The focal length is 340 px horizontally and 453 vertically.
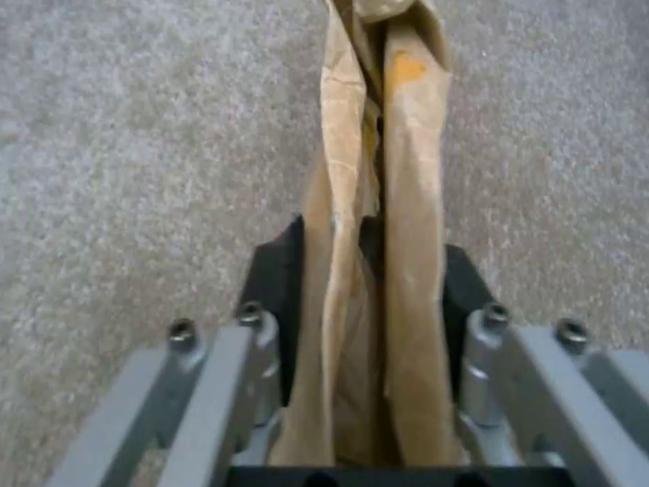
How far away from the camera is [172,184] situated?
0.540ft

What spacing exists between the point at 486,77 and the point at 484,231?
100 mm

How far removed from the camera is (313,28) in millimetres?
225

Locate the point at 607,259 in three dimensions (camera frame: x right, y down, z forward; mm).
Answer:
(159, 7, 189)

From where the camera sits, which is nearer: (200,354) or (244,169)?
(200,354)

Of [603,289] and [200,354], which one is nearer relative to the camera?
[200,354]

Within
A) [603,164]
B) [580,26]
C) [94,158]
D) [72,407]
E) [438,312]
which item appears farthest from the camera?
[580,26]

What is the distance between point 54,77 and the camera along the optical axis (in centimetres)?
17.7

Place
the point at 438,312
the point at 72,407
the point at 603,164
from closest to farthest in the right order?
the point at 438,312, the point at 72,407, the point at 603,164

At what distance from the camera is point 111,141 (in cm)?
16.8

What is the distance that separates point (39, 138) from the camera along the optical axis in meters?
0.163

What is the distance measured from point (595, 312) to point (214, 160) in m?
0.205

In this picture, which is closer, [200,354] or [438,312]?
[200,354]

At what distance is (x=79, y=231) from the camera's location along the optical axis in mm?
148

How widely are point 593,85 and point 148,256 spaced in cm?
31.0

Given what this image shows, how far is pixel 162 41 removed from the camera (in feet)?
0.653

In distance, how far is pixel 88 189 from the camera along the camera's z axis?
0.514ft

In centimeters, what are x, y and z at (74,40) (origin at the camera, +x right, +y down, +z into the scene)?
(-14.0, -8.5, 18.9)

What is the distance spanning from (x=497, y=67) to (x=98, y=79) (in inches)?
10.00

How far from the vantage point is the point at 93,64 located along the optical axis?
185 millimetres

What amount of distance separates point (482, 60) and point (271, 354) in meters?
0.233

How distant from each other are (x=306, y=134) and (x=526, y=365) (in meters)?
0.145

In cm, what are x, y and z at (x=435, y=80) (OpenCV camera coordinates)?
(4.0, -4.4, 12.2)
